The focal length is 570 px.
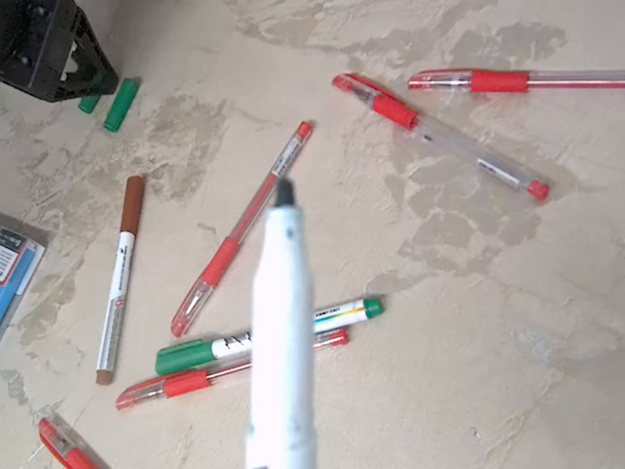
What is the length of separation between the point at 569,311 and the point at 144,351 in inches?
9.75

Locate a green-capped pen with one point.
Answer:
(242, 344)

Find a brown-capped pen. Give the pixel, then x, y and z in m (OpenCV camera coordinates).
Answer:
[120,278], at (-0.133, 0.029, 0.383)

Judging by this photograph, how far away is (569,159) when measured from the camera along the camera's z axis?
0.302m

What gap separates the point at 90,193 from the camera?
44.5cm

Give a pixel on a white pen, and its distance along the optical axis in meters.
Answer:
(282,401), 0.073 meters

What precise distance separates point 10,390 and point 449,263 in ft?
1.042

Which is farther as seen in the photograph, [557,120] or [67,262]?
[67,262]

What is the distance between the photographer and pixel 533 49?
340mm

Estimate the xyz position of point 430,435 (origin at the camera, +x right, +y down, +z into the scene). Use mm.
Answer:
(56, 90, 270)

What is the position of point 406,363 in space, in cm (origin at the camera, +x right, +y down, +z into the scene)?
(4.7, 6.2, 29.0)

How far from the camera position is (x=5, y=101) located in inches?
21.72

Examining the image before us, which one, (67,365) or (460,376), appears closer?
(460,376)

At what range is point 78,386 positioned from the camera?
1.209ft

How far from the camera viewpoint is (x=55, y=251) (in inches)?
17.12

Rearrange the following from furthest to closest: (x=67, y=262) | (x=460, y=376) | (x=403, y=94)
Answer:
1. (x=67, y=262)
2. (x=403, y=94)
3. (x=460, y=376)

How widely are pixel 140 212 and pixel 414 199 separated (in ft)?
0.663

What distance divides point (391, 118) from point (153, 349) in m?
0.200

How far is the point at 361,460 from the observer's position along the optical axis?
10.90 inches

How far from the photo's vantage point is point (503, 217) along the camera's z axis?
0.303 metres
